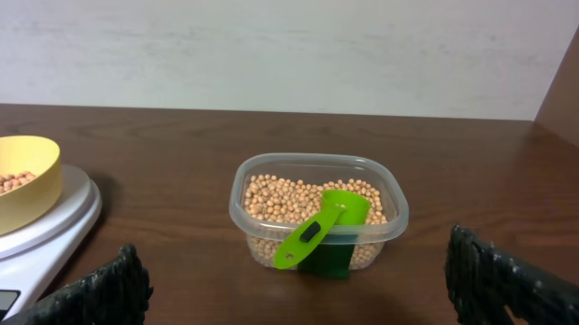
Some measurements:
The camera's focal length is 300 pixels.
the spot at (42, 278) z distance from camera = 25.0cm.
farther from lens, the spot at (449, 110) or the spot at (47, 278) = The spot at (449, 110).
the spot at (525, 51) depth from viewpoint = 56.5cm.
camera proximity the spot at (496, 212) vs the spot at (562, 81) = The spot at (496, 212).
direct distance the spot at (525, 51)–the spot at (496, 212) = 37.0cm.
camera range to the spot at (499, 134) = 58.8cm.
